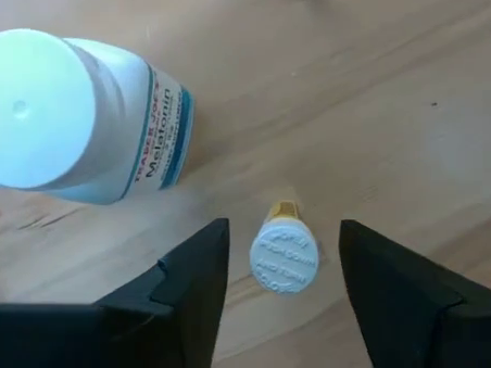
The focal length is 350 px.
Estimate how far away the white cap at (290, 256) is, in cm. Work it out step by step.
True span ≈ 2.0 cm
Edge pixels: (250, 256), (317, 256)
Apparent span = 317 - 250 = 67 px
Distance = focal length * true span / apparent span = 350 * 2.0 / 67 = 10.4 cm
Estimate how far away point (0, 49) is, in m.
0.086
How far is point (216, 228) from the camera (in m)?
0.097
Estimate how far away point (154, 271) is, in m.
0.071
